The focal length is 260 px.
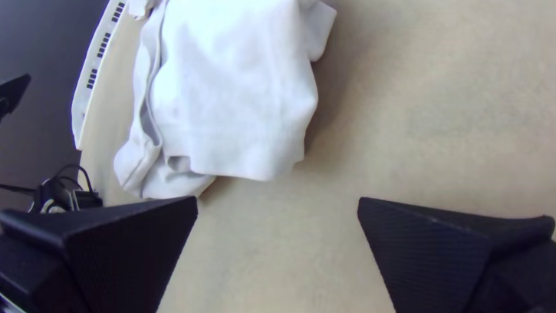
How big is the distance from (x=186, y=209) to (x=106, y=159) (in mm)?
431

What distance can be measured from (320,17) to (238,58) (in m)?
0.065

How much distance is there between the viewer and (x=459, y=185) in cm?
11.8

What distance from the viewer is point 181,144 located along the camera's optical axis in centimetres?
17.3

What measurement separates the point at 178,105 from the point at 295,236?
117 millimetres

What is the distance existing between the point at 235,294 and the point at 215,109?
0.511 ft

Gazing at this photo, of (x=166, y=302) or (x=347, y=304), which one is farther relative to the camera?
(x=166, y=302)

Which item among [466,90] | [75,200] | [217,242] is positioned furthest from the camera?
[75,200]

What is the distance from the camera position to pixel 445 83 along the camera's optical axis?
0.125 m

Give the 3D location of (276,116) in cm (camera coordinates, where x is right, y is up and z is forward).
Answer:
(-0.1, 2.2, 14.2)

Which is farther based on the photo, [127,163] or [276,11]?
[127,163]

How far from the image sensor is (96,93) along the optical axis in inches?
20.88

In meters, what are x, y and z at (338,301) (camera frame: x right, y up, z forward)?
(0.039, -0.095, 0.151)

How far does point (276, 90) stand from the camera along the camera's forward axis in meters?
0.140

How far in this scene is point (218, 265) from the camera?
216mm

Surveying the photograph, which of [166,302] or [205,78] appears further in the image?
[166,302]

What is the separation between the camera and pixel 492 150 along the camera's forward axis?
0.351 feet

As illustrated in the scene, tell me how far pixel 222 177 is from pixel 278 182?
0.195 feet

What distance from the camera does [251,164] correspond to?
0.487ft

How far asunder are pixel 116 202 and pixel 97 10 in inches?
52.12

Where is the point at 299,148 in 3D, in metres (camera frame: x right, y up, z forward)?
(0.012, 0.005, 0.149)

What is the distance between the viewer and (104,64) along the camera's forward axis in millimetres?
510

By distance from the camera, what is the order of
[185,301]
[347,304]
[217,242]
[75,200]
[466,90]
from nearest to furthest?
[466,90] → [347,304] → [217,242] → [185,301] → [75,200]
